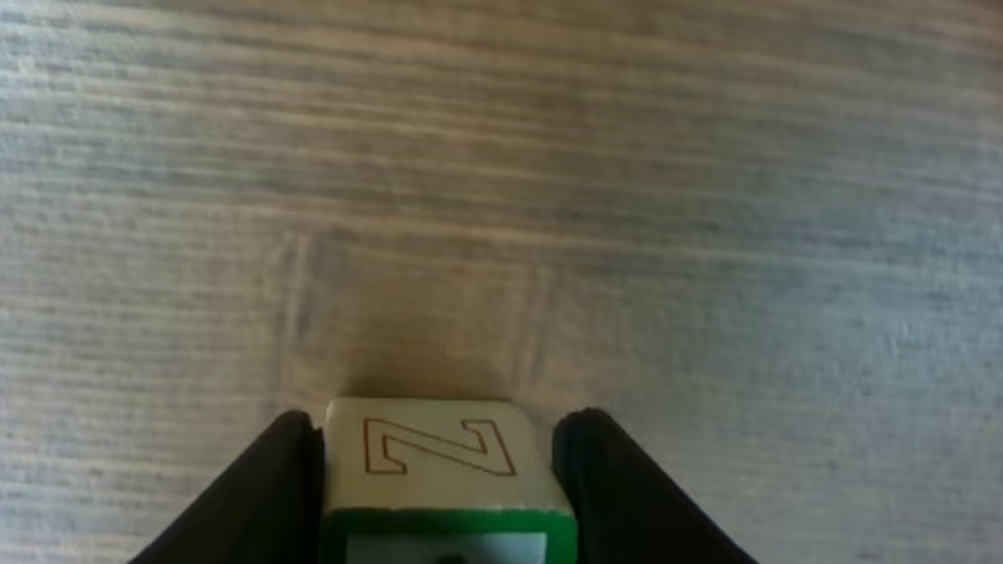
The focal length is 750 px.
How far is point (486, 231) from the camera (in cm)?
11.2
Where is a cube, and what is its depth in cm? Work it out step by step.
Position in the image: (449, 516)
Opposite edges: (325, 498), (564, 498)
Apparent span = 564 − 325 = 239 px
Physical span ≈ 2.7 cm
Depth = focal length × physical span ÷ apparent span = 750 × 2.7 ÷ 239 = 8.5 cm
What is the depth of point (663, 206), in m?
0.115
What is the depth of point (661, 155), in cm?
11.4
